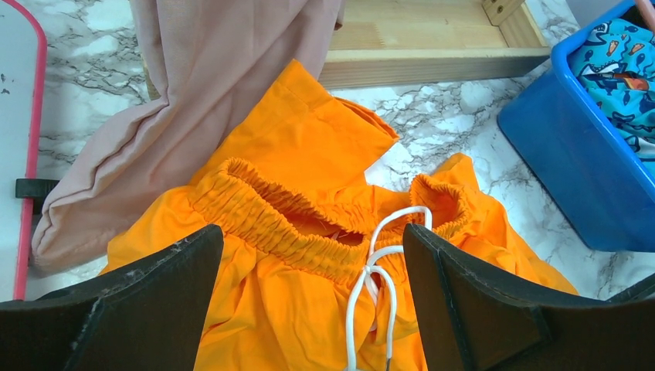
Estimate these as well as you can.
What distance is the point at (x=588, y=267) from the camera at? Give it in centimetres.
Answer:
About 47 centimetres
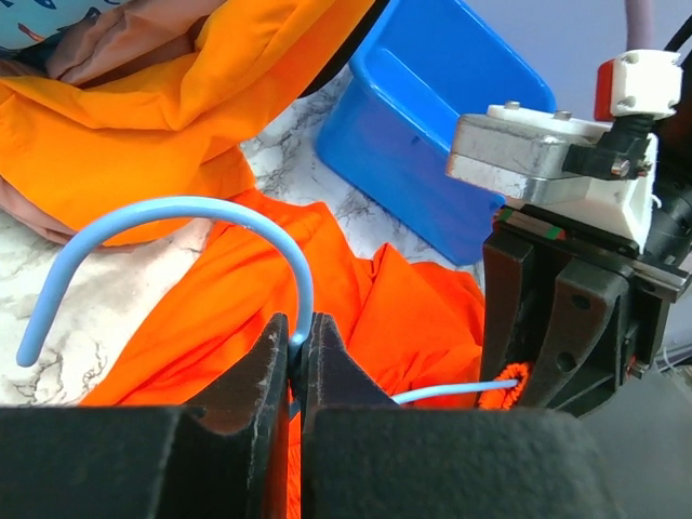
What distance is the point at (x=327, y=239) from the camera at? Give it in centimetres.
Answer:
About 44 centimetres
